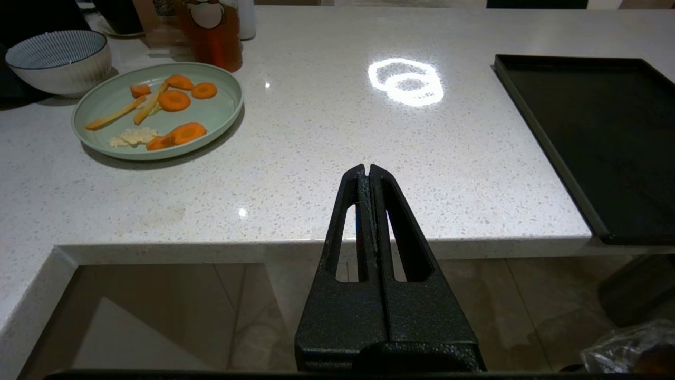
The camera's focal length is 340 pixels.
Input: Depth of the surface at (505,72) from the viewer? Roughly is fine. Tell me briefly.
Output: Around 0.52 meters.
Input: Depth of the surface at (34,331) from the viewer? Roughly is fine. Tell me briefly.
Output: Around 0.30 meters.
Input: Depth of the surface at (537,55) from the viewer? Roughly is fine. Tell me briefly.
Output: Around 0.60 meters.
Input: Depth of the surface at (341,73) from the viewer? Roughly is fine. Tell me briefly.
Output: Around 0.54 meters.
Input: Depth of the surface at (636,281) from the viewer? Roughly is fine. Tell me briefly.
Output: Around 1.08 meters.
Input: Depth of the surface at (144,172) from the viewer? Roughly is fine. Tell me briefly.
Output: Around 0.38 meters.
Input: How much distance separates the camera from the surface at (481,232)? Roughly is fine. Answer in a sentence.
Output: The depth is 0.33 meters.
